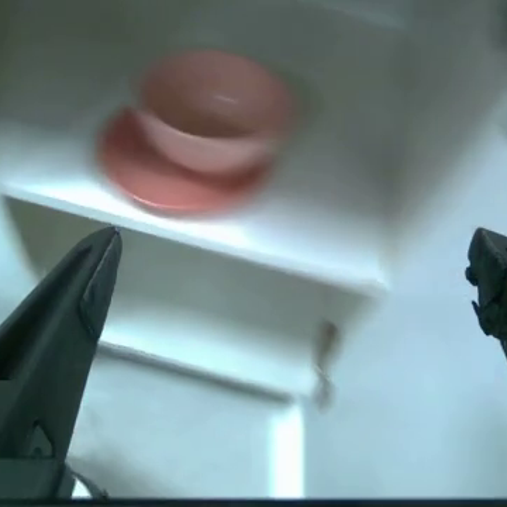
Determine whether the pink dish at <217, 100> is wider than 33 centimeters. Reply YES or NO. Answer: NO.
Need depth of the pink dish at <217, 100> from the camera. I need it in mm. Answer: 468 millimeters.
